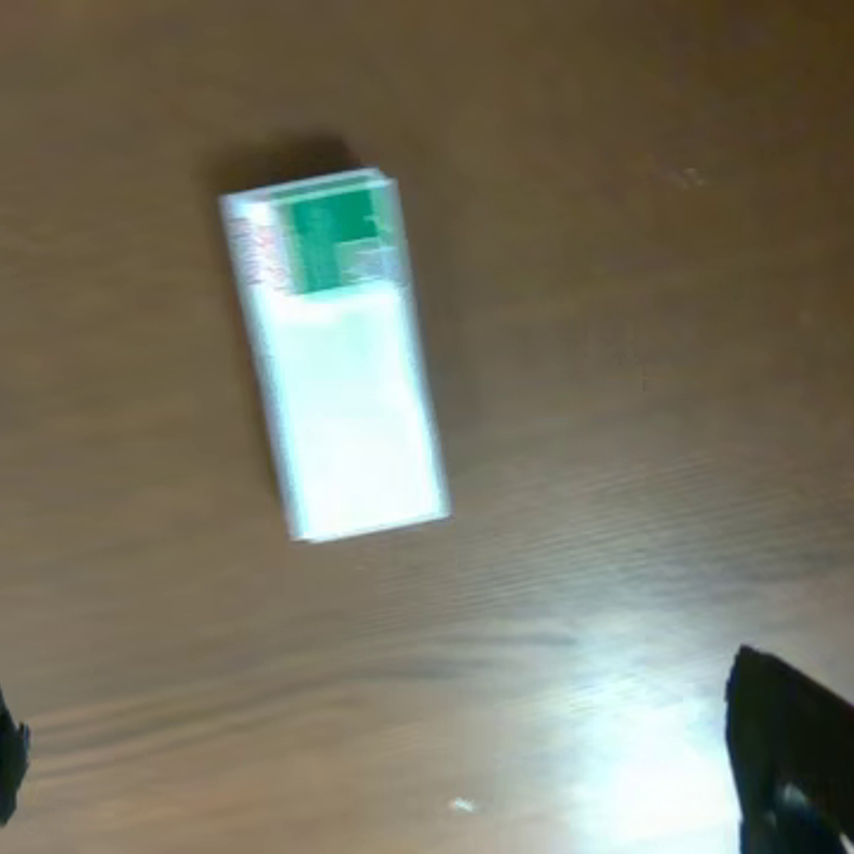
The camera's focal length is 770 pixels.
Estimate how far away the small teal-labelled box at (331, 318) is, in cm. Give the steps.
Physical size ≈ 12.2 cm
Opposite edges: (305, 182), (372, 529)
Size in the image = √((372 − 305)² + (529 − 182)²) = 353 px
Distance = focal length × physical size ÷ size in the image = 770 × 12.2 ÷ 353 = 26.6 cm
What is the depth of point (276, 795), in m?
0.318
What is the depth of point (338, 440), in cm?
27.0
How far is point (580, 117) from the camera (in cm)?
28.2
